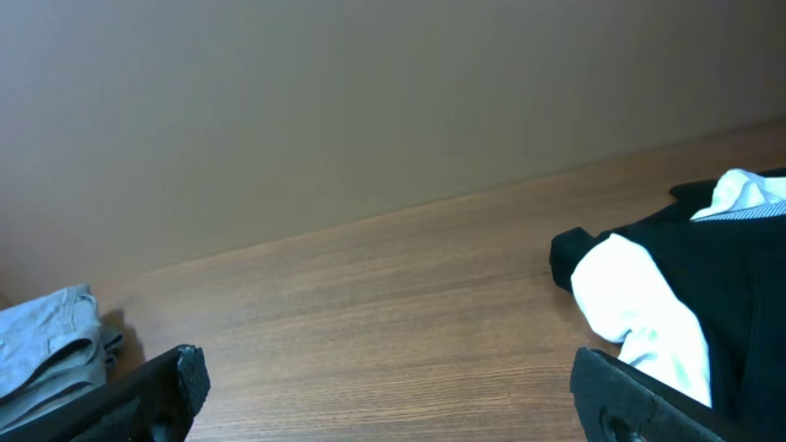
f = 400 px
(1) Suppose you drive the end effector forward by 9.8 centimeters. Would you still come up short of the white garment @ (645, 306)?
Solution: yes
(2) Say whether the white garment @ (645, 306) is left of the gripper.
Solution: no
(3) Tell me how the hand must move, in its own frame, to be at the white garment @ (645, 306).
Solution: 18.2 centimeters right; 10.3 centimeters down; 16.2 centimeters forward
